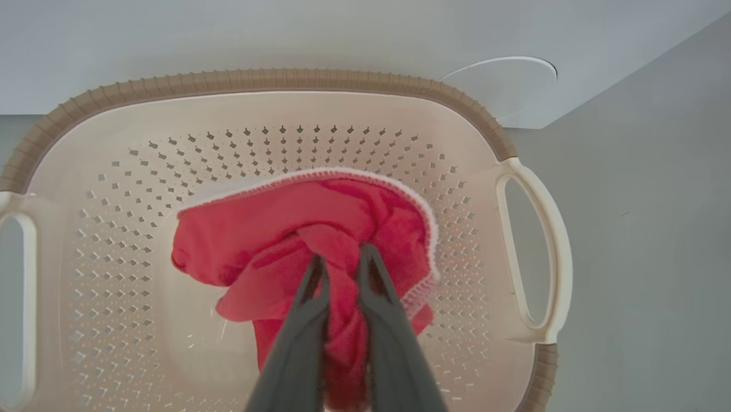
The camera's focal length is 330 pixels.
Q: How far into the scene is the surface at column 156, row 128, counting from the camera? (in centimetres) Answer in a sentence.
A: The distance between the lens and the surface at column 156, row 128 is 20.4 cm.
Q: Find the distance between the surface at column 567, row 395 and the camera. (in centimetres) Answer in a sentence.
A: The range from the camera to the surface at column 567, row 395 is 36.9 cm.
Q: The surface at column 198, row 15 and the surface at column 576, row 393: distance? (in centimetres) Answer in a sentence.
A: The vector from the surface at column 198, row 15 to the surface at column 576, row 393 has a length of 49.6 cm.
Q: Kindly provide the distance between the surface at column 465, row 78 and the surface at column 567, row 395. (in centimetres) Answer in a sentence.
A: The surface at column 465, row 78 and the surface at column 567, row 395 sit about 35.8 cm from each other.
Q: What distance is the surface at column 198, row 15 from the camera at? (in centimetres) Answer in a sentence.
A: From where the picture was taken, the surface at column 198, row 15 is about 17.4 cm away.
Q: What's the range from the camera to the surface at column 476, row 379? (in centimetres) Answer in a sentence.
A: The estimated depth of the surface at column 476, row 379 from the camera is 19.4 cm.
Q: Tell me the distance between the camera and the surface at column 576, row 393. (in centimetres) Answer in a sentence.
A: The estimated depth of the surface at column 576, row 393 from the camera is 37.1 cm.
